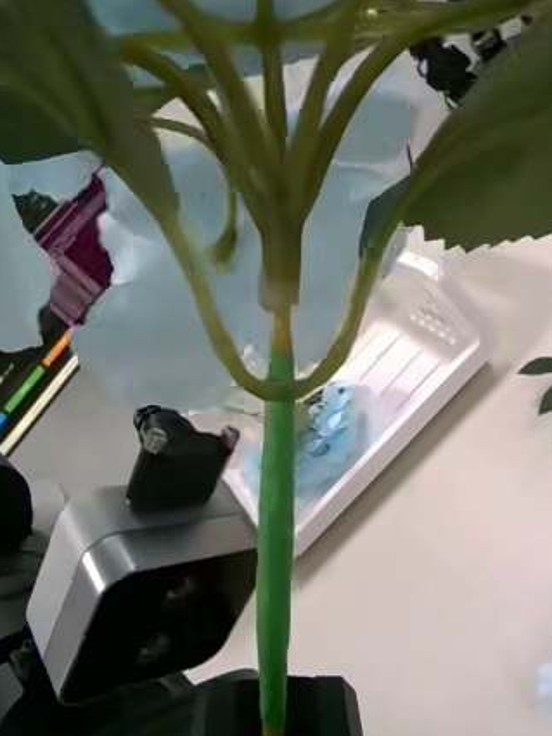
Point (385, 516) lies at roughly 66.3cm from the camera.
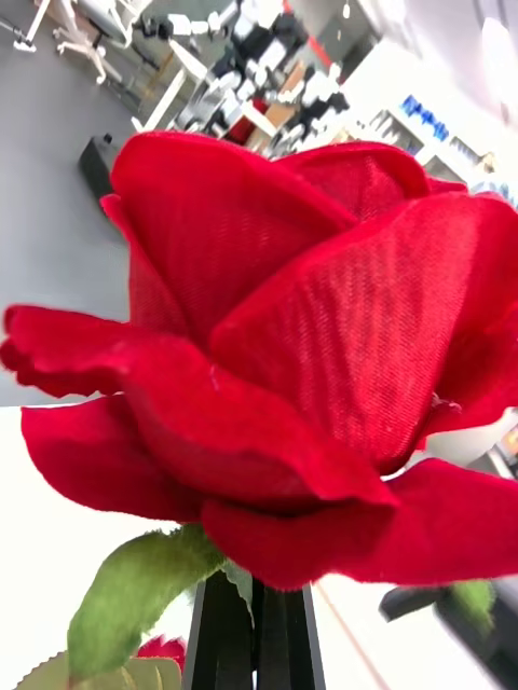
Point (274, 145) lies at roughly 377.9cm from the camera.
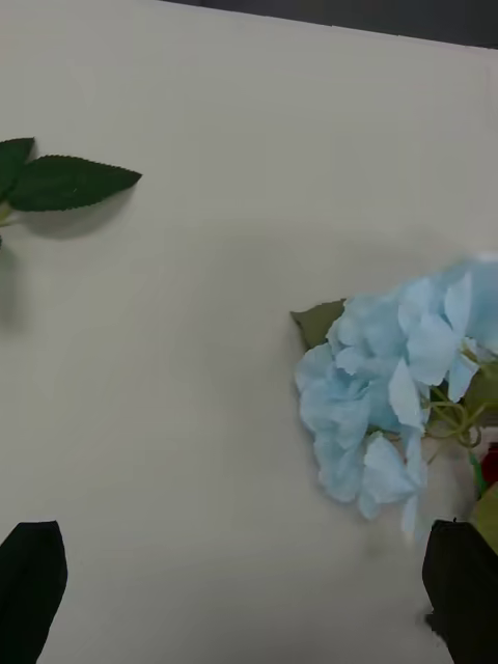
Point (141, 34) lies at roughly 27.6cm from the camera.
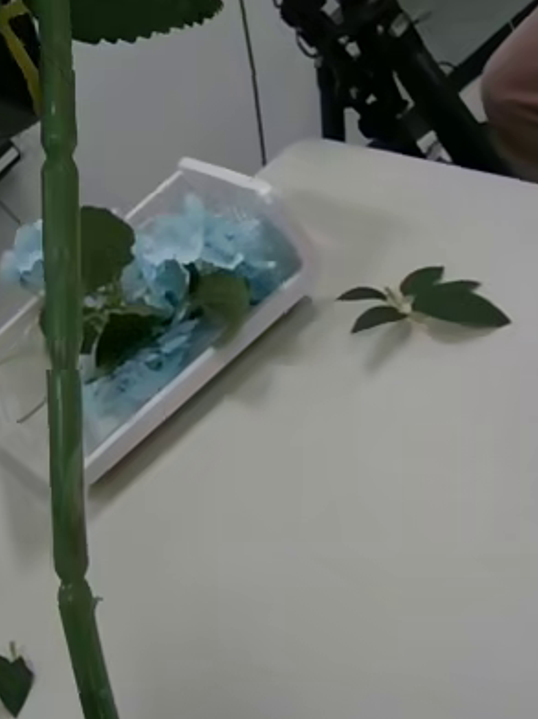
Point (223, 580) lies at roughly 53.6cm from the camera.
